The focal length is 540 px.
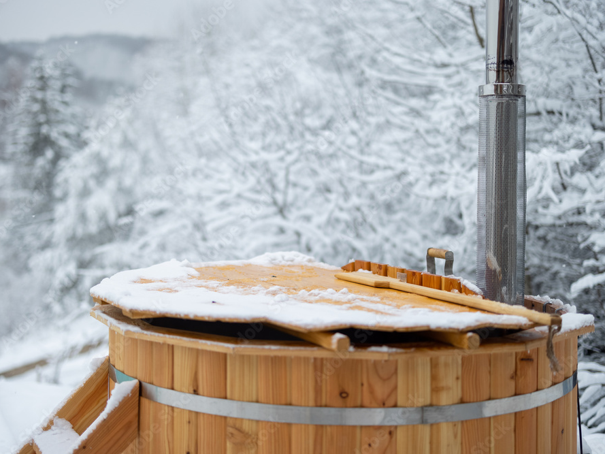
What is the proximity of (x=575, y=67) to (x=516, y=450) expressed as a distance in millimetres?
3970

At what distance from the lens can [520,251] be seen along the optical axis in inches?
103

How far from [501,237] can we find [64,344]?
24.1 ft

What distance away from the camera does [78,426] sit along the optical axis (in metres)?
2.48

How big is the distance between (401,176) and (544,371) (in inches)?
152

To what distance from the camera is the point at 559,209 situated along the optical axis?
4462mm

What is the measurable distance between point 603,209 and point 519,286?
8.12 ft

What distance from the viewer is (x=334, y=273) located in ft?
10.1

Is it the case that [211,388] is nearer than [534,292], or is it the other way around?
[211,388]

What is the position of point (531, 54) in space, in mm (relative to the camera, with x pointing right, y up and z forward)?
(2037, 1534, 4857)

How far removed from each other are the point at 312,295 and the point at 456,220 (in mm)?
3771

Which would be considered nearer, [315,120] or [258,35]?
[315,120]

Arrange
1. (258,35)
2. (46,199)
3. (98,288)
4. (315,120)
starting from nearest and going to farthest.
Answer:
(98,288)
(315,120)
(258,35)
(46,199)

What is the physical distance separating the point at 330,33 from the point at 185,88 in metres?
3.89

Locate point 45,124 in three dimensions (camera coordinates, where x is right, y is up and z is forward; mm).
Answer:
(-5216, 2075, 11040)

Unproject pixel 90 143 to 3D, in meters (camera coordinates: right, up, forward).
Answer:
(-3.97, 1.56, 10.18)

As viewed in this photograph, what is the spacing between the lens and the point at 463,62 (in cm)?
510

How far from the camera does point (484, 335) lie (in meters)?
1.89

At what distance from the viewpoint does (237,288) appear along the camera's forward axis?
2.39 m

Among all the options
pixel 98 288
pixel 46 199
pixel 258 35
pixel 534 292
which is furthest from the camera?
pixel 46 199

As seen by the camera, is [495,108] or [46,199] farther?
[46,199]

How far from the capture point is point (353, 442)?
1793mm

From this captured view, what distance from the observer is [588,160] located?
5.04 metres
